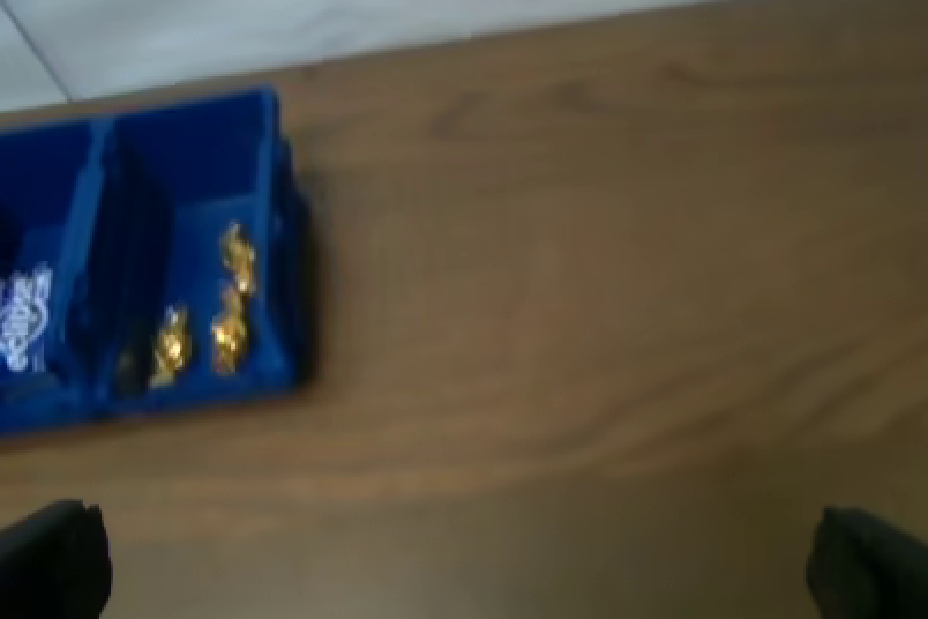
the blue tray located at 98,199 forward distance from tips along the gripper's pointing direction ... 28.3 cm
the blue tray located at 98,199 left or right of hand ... Left
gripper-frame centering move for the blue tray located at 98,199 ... 19.5 cm left; 7.4 cm down
